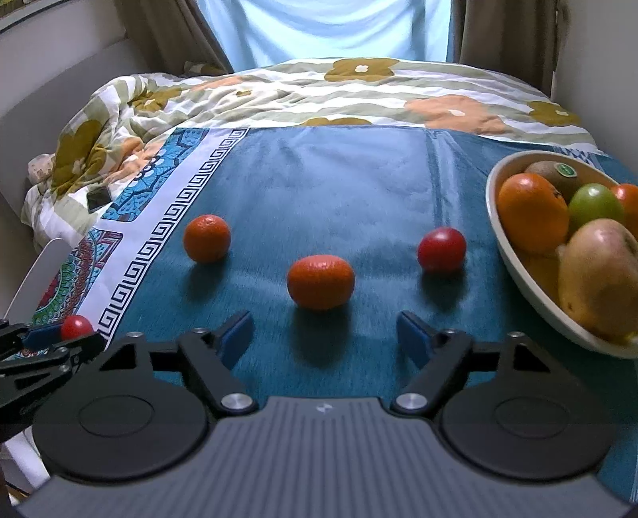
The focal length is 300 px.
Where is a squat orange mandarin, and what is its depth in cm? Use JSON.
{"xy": [321, 281], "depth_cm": 16.2}
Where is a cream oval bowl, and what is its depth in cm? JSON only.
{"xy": [514, 259], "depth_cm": 14.2}
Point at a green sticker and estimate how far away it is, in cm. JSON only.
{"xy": [567, 171], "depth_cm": 17.4}
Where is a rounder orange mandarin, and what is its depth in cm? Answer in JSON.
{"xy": [206, 238], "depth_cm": 19.6}
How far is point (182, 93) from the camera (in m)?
1.01
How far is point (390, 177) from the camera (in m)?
0.25
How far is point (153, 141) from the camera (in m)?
0.85
